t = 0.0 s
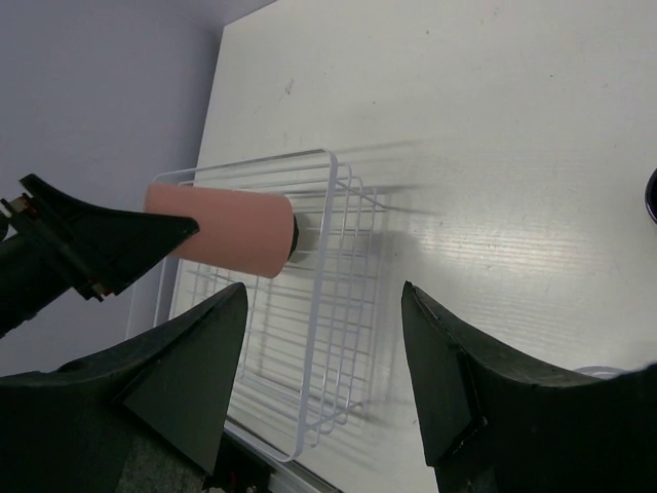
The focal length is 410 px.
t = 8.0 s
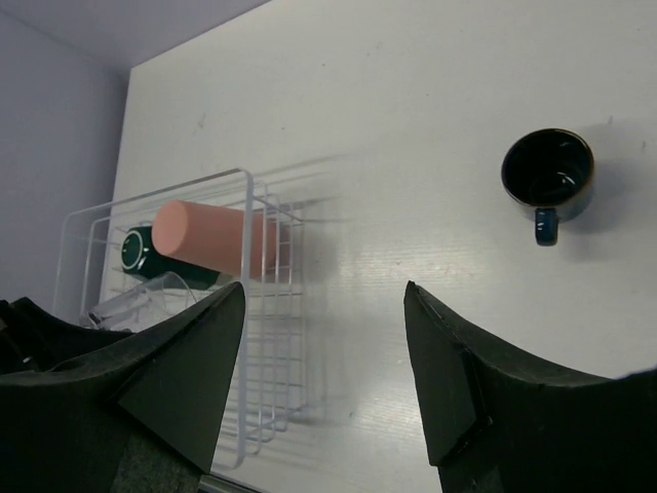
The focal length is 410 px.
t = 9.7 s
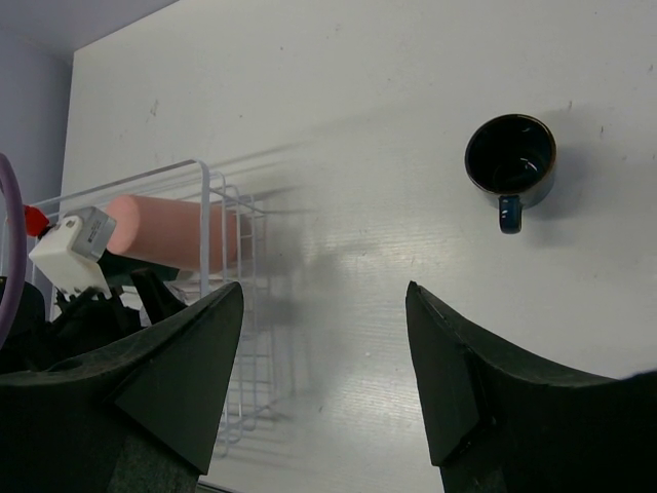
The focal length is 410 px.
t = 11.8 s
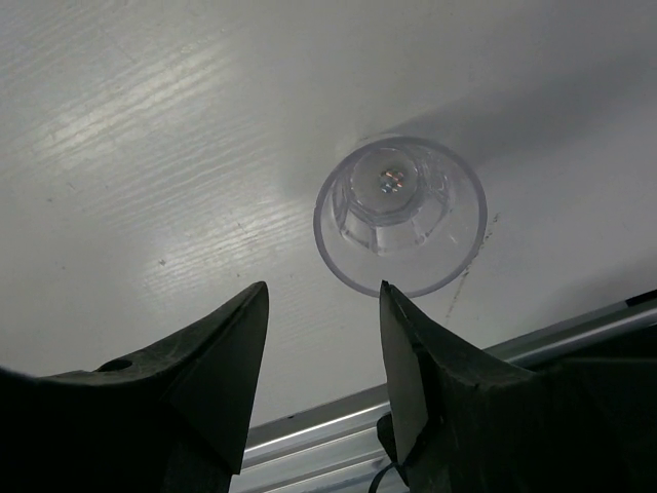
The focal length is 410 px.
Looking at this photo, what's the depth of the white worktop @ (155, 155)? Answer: Around 21.0 centimetres
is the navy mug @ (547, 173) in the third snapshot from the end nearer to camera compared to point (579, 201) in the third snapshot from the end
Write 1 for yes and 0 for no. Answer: 0
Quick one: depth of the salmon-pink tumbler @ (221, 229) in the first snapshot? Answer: Around 35.8 centimetres
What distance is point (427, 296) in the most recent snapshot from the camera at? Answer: Around 24.2 centimetres
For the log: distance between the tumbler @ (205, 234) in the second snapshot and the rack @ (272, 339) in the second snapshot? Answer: Around 17.1 centimetres
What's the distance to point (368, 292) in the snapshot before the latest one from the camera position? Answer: Around 42.7 centimetres
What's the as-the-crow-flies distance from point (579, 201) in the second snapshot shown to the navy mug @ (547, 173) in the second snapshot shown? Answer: Around 6.9 centimetres
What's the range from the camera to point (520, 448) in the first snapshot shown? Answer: Around 5.7 centimetres
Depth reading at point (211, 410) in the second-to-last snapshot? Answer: Around 11.3 centimetres
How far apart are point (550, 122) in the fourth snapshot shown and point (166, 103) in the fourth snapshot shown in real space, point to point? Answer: Around 19.2 centimetres
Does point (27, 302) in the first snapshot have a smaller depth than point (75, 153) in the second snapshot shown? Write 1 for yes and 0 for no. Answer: 1
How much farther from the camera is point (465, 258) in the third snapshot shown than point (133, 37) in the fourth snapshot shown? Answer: 19.6 centimetres
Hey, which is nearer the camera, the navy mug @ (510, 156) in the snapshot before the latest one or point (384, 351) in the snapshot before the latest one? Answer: The navy mug @ (510, 156) in the snapshot before the latest one
